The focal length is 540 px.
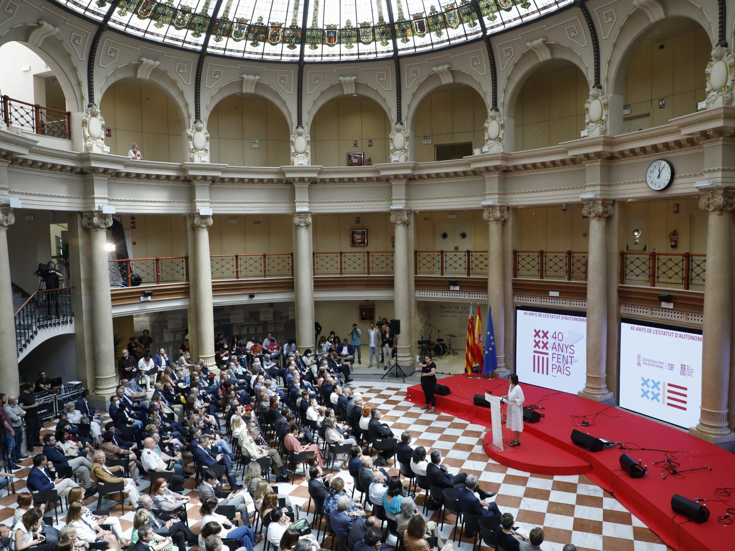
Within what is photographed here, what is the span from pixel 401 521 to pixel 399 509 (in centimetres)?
49

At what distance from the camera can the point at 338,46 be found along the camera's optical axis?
18964mm

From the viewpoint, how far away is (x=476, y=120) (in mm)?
20306

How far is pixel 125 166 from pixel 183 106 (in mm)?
3259

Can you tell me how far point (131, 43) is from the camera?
55.0ft

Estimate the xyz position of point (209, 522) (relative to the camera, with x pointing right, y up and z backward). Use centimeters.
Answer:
(-207, -324, -707)

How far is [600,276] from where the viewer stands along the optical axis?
15.1 metres

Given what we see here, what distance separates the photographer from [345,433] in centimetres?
1237

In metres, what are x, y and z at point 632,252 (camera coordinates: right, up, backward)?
(7.31, 0.62, -14.64)

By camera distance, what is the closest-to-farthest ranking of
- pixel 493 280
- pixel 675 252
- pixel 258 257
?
pixel 675 252 → pixel 493 280 → pixel 258 257

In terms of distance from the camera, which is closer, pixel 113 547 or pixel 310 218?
pixel 113 547

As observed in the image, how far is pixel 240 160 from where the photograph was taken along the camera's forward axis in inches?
836

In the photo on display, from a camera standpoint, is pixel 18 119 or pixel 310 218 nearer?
pixel 18 119

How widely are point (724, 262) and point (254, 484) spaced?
10914 millimetres

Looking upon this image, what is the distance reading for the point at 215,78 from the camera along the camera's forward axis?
61.4 feet

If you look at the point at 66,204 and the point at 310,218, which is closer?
the point at 66,204

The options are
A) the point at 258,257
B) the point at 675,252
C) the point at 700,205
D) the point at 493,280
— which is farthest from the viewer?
the point at 258,257

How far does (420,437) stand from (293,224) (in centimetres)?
973

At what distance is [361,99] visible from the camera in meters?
21.7

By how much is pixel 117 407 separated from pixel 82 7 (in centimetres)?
1098

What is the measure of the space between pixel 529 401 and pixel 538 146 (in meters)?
8.74

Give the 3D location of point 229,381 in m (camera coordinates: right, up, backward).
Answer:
(-3.75, -2.89, -14.69)

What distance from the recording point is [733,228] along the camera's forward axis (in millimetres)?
11804
